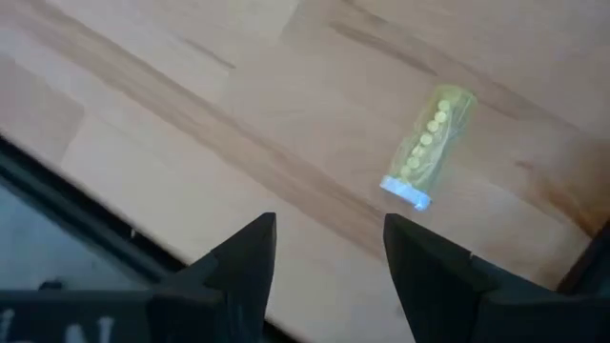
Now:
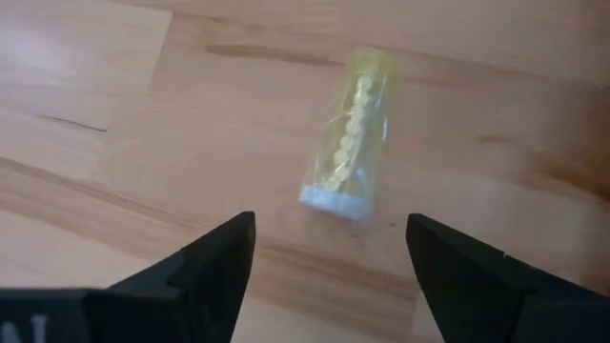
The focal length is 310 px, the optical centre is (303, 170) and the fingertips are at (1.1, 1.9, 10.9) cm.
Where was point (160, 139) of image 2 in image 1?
[277, 90]
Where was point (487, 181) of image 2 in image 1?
[508, 194]
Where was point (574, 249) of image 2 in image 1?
[544, 253]
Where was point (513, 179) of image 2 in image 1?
[524, 197]
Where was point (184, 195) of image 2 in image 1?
[287, 139]
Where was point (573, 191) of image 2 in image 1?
[560, 215]
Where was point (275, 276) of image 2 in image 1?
[346, 217]
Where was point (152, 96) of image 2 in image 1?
[277, 51]
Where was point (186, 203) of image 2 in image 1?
[288, 145]
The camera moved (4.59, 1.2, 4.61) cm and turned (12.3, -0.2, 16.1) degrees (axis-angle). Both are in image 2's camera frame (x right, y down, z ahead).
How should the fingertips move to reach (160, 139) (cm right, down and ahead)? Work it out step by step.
Match in image 1: (277, 90)
Lens distortion: small
Without the rotation = (277, 90) rotated by (-12.3, 0.2, -16.1) degrees = (267, 167)
Shift in x = 267 - 160 = 107 px
Pixels from centre = 267 - 303 = -36 px
Depth = (focal length * move right - pixels from centre * move ahead) / shift = (310 * 4.59 - (-36) * 4.61) / 107 = (1422.9 - (-165.96)) / 107 = 1588.86 / 107 = 14.8 cm
Right of the camera = (x - centre x) * depth / focal length = (160 - 303) * 14.8 / 310 = -6.8 cm
Down from the camera = (y - centre y) * depth / focal length = (139 - 170) * 14.8 / 310 = -1.5 cm
From the fingertips = (right, down, depth) - fingertips = (-6.8, -1.5, 14.8) - (1.1, 1.9, 10.9) = (-7.9, -3.4, 3.9) cm
Between the fingers? no
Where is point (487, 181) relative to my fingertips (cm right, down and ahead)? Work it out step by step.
Match in image 1: (508, 194)
Lens distortion: small
Without the rotation = (508, 194) rotated by (-12.3, 0.2, -16.1) degrees = (522, 202)
Shift in x = 522 - 487 = 35 px
Pixels from centre = 522 - 303 = 219 px
Depth = (focal length * move right - pixels from centre * move ahead) / shift = (310 * 4.59 - 219 * 4.61) / 35 = (1422.9 - 1009.59) / 35 = 413.31 / 35 = 11.8 cm
Right of the camera = (x - centre x) * depth / focal length = (487 - 303) * 11.8 / 310 = 7.0 cm
Down from the camera = (y - centre y) * depth / focal length = (181 - 170) * 11.8 / 310 = 0.4 cm
From the fingertips = (right, down, depth) - fingertips = (7.0, 0.4, 11.8) - (1.1, 1.9, 10.9) = (5.9, -1.5, 0.9) cm
Between the fingers? no
